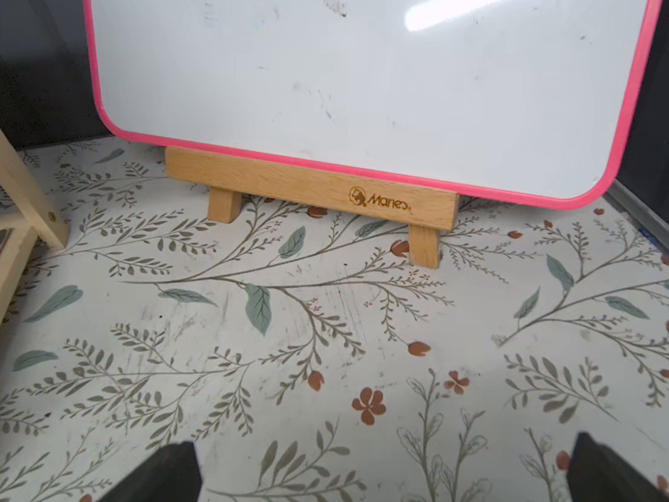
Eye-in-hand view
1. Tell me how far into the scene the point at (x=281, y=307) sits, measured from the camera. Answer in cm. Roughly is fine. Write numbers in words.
twenty-six centimetres
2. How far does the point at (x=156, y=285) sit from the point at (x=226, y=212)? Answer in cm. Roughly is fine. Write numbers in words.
seven centimetres
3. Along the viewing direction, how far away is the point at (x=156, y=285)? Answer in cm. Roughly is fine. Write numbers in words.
twenty-nine centimetres
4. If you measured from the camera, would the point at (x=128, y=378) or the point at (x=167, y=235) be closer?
the point at (x=128, y=378)
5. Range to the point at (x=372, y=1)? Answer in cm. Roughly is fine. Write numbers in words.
twenty-three centimetres
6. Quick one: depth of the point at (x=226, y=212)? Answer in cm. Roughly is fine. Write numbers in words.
thirty-two centimetres
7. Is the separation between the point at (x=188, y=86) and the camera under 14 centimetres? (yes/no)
no
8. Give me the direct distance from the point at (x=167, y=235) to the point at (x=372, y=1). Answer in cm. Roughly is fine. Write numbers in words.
twenty-one centimetres
